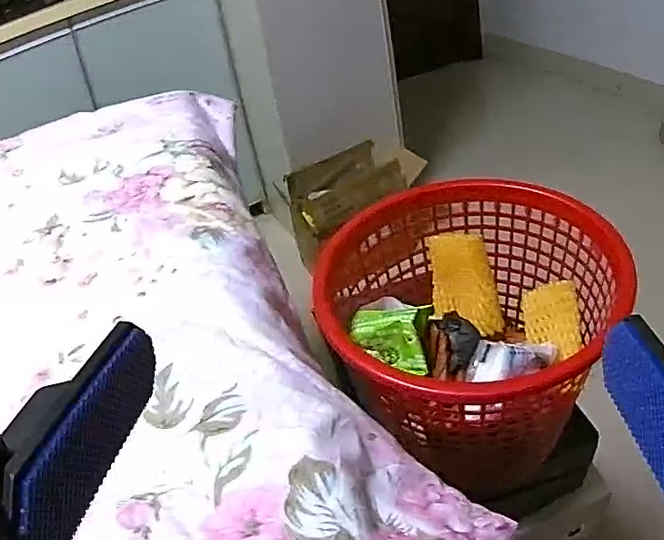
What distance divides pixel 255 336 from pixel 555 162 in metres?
1.560

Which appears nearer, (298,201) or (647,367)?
(647,367)

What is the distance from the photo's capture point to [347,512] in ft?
0.741

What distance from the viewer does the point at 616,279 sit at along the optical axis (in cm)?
32.1

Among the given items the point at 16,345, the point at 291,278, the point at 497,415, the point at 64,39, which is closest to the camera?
the point at 497,415

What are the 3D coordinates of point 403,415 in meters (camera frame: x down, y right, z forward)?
(0.090, 0.042, 0.334)

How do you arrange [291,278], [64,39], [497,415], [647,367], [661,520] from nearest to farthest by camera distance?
[647,367] < [497,415] < [661,520] < [64,39] < [291,278]

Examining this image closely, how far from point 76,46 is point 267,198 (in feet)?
2.312

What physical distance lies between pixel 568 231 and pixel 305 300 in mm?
1008

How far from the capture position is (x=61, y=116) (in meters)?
1.246

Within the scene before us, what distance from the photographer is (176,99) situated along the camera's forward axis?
2.128 feet

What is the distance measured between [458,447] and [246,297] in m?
0.163

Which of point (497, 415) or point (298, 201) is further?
point (298, 201)

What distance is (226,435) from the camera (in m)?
0.259

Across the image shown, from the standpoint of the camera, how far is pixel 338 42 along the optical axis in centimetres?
121.3

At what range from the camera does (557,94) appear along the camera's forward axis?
2001 millimetres

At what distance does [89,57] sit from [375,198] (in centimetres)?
78.0

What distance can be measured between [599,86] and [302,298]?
1537 mm

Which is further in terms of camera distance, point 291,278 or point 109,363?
point 291,278

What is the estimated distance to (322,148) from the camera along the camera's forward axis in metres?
1.346

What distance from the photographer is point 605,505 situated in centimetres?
49.0

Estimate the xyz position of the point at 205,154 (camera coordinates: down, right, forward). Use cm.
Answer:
(-10.7, -12.2, 52.0)

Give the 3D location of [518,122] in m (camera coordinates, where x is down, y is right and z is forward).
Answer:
(-0.518, 0.670, 1.881)
